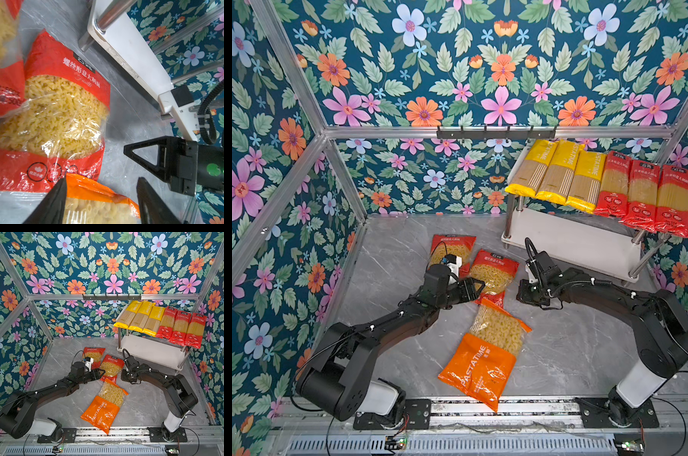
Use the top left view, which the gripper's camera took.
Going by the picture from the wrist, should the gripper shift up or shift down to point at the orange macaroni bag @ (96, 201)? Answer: down
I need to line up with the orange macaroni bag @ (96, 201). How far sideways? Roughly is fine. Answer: 0.01 m left
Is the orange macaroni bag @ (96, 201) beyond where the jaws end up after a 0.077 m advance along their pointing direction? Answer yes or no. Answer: no
